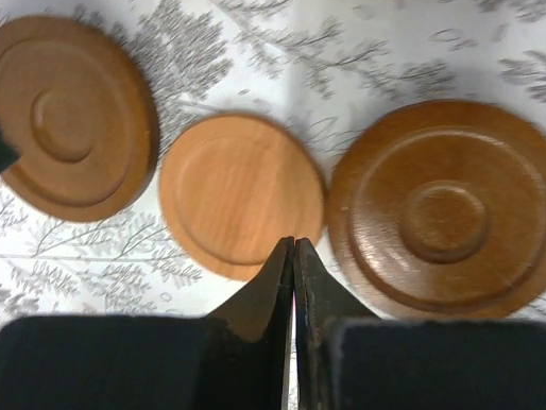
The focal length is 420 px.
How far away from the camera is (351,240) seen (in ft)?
0.66

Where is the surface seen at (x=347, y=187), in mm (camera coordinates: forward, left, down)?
(193, -35, -8)

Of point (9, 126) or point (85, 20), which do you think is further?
point (9, 126)

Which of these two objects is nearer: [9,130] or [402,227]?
[402,227]

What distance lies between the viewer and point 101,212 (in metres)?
0.24

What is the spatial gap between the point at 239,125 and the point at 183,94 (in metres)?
0.04

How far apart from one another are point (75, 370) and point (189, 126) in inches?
7.42

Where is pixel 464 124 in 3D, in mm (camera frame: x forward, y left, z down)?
(169, -80, -34)

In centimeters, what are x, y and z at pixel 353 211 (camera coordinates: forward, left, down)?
(19.5, -3.8, 0.3)

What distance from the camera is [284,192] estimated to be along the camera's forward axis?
0.20 m

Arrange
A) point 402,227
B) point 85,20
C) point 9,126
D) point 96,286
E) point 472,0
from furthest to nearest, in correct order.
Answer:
point 96,286, point 9,126, point 85,20, point 402,227, point 472,0

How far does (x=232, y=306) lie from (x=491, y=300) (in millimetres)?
153

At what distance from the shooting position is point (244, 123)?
7.85 inches

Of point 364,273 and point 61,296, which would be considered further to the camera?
point 61,296

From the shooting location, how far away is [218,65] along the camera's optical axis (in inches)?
7.90

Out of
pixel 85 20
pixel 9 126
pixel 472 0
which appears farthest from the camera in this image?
pixel 9 126

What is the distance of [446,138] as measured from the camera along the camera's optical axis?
173mm

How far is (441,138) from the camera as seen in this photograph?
0.569 feet

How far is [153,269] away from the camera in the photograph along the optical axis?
252mm

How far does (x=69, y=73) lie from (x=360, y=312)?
19.9cm

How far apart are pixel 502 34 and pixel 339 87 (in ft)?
0.23

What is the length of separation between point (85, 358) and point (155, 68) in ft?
0.66

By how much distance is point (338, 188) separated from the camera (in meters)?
0.20
